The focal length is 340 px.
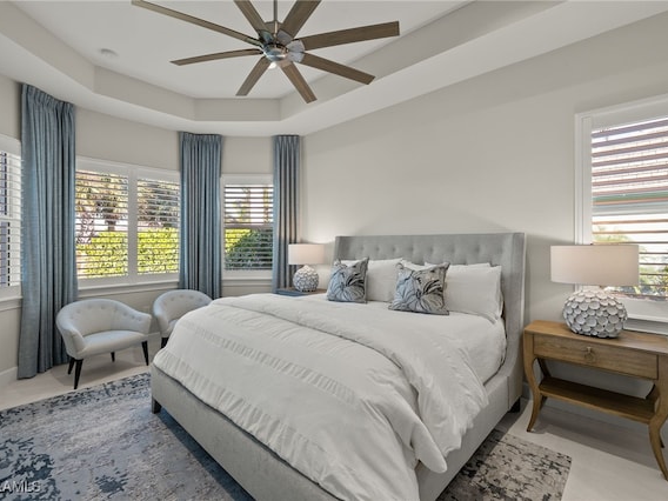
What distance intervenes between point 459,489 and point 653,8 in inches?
131

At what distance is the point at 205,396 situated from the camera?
2.03 m

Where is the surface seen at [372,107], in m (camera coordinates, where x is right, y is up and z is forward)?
(0.45, 1.66, 3.96)

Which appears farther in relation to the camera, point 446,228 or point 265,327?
point 446,228

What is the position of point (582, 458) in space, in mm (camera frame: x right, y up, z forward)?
(1553, -1295, 2116)

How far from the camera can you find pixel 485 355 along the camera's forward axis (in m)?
2.27

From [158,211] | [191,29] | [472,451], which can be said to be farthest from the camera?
[158,211]

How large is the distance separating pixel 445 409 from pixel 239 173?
4.40 metres

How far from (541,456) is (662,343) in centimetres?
103

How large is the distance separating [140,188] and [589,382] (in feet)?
17.2

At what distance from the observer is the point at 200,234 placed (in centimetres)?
485

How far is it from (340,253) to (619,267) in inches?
109

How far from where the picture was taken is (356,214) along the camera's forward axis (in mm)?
4303

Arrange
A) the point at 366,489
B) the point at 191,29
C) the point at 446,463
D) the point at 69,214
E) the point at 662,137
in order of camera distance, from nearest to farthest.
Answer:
the point at 366,489, the point at 446,463, the point at 662,137, the point at 191,29, the point at 69,214

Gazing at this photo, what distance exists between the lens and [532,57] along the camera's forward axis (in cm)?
288

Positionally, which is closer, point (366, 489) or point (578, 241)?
point (366, 489)

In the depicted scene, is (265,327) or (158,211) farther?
(158,211)

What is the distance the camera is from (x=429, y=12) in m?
2.76

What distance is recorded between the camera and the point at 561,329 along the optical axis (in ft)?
7.95

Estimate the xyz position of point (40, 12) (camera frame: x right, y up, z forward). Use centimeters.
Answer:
(-235, 191, 275)

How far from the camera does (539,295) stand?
2847 mm

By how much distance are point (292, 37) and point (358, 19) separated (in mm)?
1142

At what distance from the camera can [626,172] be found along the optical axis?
97.4 inches
